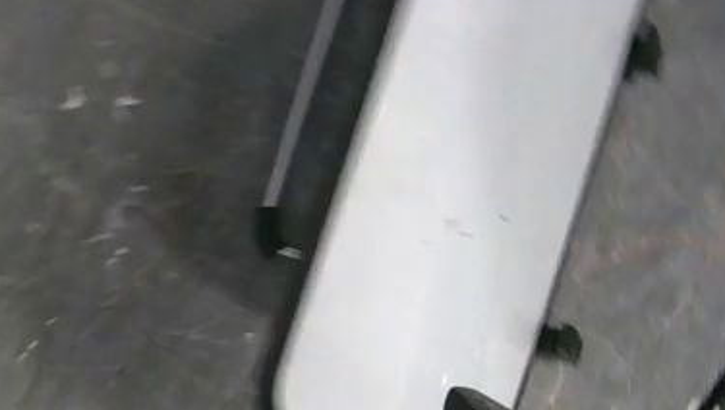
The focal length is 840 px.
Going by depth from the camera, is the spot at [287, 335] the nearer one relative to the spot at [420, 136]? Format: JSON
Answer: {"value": true}
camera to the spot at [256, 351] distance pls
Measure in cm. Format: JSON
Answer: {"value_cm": 40.1}
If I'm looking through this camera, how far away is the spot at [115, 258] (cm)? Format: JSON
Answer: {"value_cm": 38.6}
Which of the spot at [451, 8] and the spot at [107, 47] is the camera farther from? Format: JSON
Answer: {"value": "spot at [107, 47]"}
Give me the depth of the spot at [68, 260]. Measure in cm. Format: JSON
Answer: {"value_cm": 37.9}
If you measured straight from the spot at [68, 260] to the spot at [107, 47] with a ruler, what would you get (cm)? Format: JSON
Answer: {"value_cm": 10.5}
